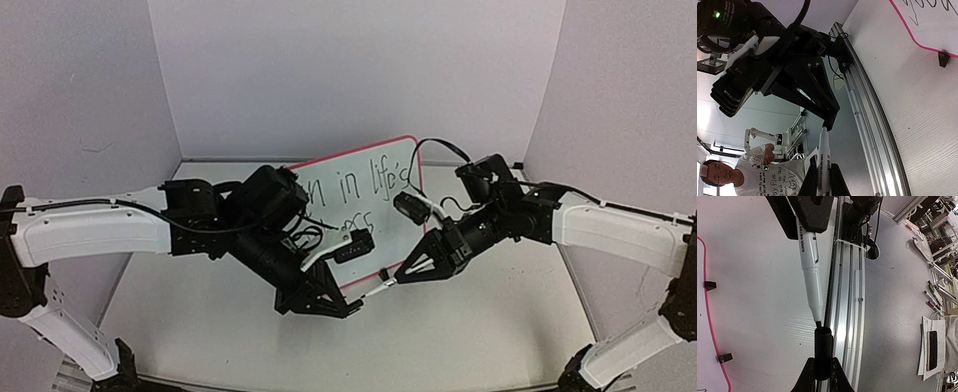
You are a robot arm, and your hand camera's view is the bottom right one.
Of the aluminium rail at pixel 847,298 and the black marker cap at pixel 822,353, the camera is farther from the aluminium rail.
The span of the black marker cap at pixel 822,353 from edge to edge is 11 millimetres.
